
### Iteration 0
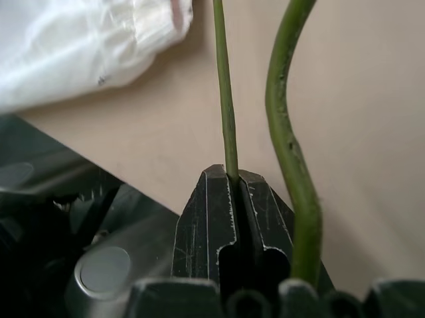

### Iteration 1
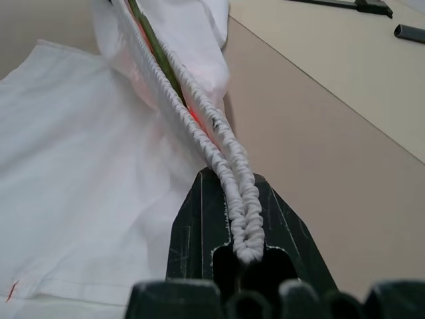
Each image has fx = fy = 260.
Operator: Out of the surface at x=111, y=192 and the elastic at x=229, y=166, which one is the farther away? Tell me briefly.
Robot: I'd go with the surface at x=111, y=192.
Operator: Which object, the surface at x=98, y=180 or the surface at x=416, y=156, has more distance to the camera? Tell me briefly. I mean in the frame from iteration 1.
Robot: Looks like the surface at x=416, y=156.
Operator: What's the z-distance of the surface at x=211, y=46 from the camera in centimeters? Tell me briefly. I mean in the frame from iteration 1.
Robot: 27.3 cm or so.
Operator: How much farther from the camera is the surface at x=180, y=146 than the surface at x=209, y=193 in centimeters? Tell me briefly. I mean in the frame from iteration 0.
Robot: Roughly 8.7 cm farther from the camera.
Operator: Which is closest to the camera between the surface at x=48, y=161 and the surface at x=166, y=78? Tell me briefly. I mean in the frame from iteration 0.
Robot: The surface at x=166, y=78 is closer to the camera.
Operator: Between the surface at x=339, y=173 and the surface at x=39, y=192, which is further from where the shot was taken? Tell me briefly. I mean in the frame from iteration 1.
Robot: The farther one is the surface at x=339, y=173.
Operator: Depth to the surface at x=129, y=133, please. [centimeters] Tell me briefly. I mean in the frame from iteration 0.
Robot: 17.1 cm.
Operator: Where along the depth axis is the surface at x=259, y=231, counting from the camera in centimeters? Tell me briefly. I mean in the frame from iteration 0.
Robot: The camera is 6.1 cm from the surface at x=259, y=231.
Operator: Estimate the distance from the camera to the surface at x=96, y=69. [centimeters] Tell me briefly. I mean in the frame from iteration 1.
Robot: Roughly 30.9 cm.
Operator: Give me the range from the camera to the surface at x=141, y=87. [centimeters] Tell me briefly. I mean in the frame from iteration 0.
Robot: Its depth is about 17.3 cm.
